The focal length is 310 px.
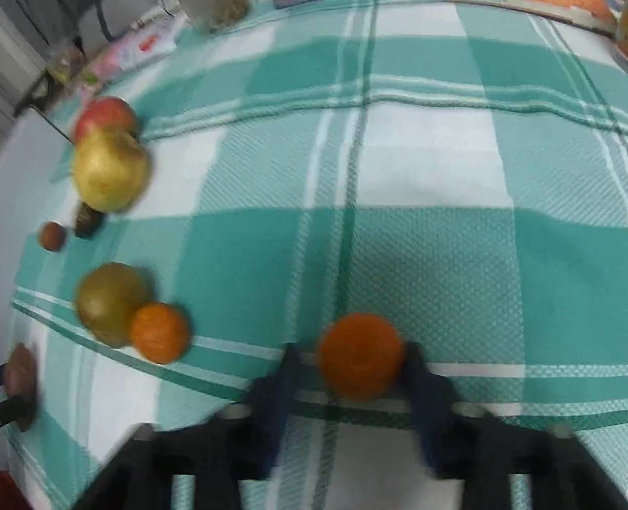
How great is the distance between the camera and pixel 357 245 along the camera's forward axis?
0.145m

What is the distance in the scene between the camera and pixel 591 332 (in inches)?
3.69

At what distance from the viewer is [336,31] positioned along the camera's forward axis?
0.232 m

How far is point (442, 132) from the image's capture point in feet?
0.510

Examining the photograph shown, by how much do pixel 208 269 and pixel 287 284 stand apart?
0.050 meters

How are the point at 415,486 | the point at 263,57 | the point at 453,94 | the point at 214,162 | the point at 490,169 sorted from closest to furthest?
the point at 415,486 < the point at 490,169 < the point at 453,94 < the point at 214,162 < the point at 263,57

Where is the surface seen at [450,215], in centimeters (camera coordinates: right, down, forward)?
(6.3, -1.9, 13.6)

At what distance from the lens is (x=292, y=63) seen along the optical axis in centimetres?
22.5

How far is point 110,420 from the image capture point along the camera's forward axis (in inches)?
6.02

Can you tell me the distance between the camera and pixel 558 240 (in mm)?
114

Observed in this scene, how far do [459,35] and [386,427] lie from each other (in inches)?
10.98

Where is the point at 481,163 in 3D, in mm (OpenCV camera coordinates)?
(86, -49, 141)

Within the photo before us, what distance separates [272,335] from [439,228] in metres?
0.092

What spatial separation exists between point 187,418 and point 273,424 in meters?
0.094

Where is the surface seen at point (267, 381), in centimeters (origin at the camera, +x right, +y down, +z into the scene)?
(-1.6, 4.0, 9.4)

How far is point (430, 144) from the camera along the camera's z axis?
0.155m

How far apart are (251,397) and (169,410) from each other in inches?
3.68

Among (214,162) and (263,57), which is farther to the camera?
(263,57)

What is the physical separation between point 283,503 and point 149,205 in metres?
0.207

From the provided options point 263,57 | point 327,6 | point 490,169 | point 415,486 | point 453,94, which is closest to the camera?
point 415,486

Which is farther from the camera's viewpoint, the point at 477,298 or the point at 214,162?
the point at 214,162

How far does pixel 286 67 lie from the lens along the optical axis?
0.225 m

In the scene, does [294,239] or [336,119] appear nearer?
[294,239]
